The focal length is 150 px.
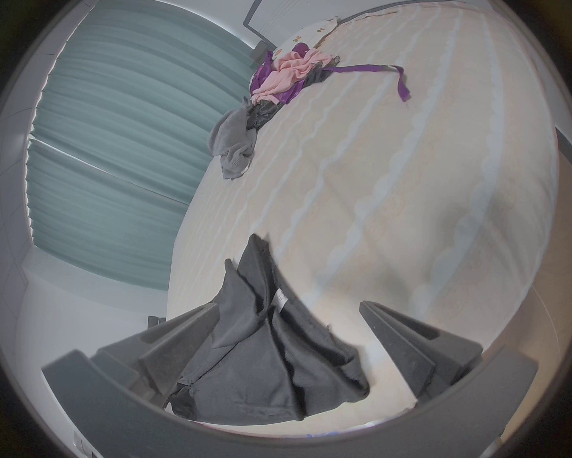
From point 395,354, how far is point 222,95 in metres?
1.78

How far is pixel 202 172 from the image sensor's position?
4.672 feet

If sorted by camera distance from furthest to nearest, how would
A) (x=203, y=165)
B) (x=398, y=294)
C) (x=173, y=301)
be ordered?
(x=203, y=165)
(x=173, y=301)
(x=398, y=294)

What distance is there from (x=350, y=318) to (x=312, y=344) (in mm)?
41

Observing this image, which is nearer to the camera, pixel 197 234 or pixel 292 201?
pixel 292 201

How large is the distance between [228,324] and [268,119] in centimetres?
51.6

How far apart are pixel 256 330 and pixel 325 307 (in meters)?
0.09

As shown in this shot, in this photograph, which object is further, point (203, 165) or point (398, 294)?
point (203, 165)

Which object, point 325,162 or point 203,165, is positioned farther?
point 203,165

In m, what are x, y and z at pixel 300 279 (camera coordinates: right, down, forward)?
(0.016, 0.053, 0.158)

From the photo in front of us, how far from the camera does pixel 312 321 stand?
13.0 centimetres

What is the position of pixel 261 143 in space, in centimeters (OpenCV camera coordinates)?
(-6.5, -22.6, 37.6)

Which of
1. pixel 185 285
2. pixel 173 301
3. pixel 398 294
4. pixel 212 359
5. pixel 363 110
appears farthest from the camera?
pixel 173 301

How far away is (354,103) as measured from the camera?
0.17 m

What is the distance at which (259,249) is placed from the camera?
0.20 m

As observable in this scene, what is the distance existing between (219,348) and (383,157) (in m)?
0.35

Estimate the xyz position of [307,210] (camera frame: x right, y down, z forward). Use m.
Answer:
(0.026, -0.022, 0.180)

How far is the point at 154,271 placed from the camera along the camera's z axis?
180.1 cm

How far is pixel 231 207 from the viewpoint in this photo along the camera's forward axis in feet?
1.22

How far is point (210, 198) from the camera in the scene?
0.60m

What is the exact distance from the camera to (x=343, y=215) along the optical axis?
14.4 centimetres

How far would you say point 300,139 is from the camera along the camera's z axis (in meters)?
0.24

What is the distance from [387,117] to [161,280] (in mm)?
2871
